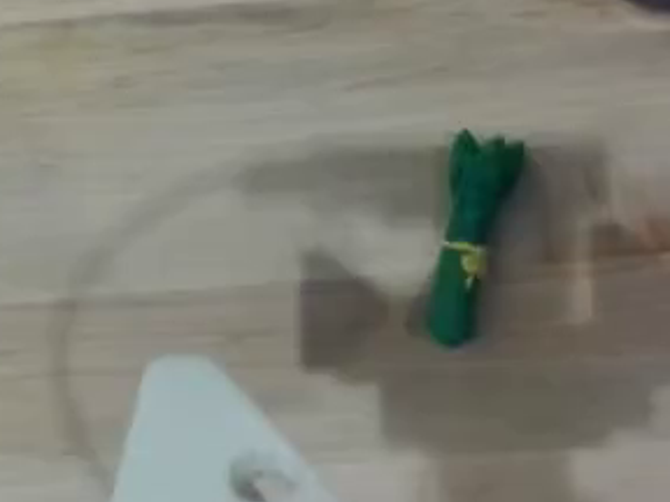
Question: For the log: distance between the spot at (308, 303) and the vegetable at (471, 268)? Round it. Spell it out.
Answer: eight centimetres

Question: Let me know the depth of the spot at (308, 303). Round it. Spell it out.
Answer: forty-three centimetres

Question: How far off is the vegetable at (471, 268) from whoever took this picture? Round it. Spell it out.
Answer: forty centimetres

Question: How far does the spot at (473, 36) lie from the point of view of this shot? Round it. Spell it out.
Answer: forty-four centimetres

